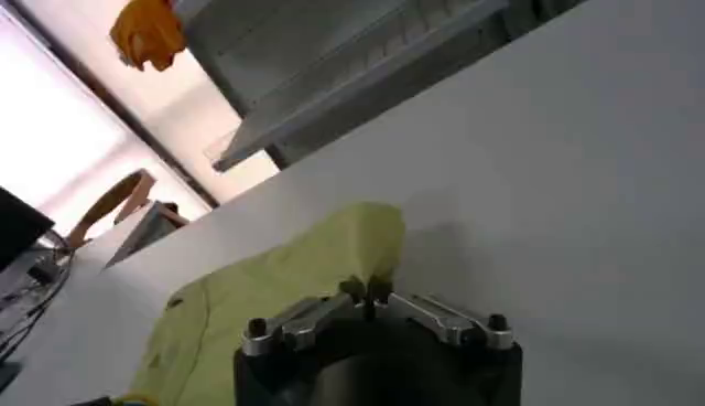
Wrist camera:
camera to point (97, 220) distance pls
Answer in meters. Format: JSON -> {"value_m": 1.967}
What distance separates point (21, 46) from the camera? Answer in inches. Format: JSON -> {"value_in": 63.4}
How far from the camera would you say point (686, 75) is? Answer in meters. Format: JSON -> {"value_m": 0.245}
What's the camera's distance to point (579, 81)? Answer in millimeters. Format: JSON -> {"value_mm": 305}
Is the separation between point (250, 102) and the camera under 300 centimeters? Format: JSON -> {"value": true}
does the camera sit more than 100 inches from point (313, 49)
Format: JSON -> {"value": false}
